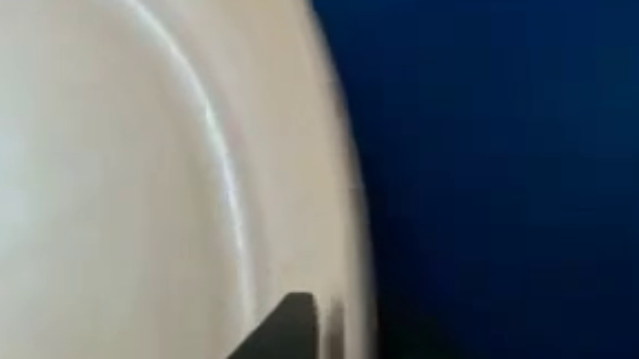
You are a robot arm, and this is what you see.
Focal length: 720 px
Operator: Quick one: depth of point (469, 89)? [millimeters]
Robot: 131 mm
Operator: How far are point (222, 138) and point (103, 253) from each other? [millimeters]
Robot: 36 mm
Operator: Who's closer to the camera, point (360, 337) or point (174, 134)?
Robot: point (360, 337)
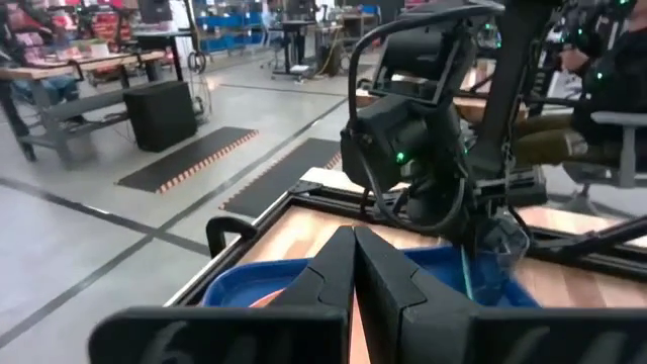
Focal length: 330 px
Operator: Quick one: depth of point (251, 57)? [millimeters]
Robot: 5960 mm
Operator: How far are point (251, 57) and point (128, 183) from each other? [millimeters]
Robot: 4099 mm
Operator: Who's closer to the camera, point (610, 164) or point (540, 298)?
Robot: point (540, 298)
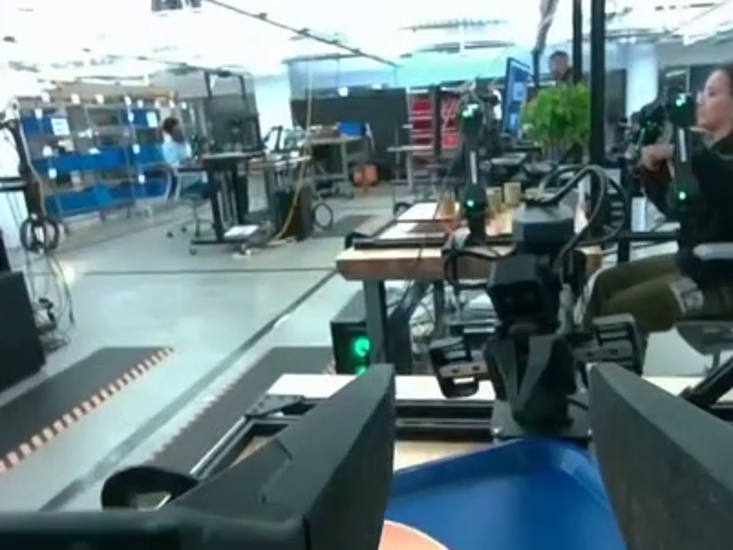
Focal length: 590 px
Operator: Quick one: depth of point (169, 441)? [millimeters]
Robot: 2547 mm
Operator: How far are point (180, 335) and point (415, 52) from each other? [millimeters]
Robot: 3177 mm
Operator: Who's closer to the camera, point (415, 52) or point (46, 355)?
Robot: point (46, 355)
